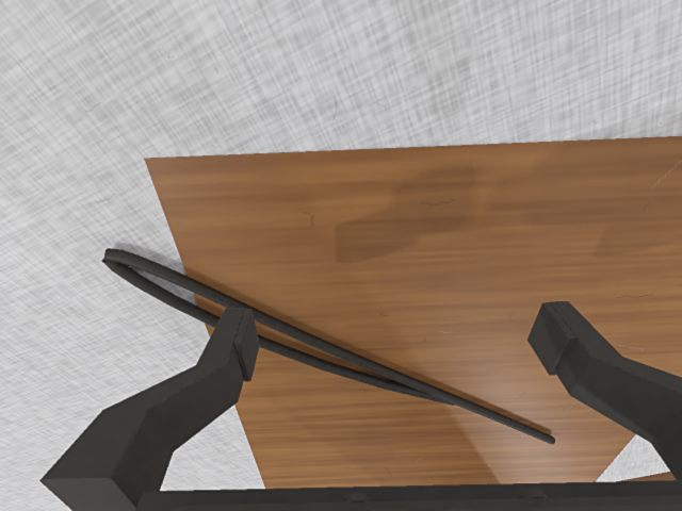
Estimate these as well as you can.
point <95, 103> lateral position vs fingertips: 10.2 centimetres to the left.
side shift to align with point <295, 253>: 3.9 centimetres to the left.
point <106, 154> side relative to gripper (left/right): Left.
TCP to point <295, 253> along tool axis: 3.5 centimetres.
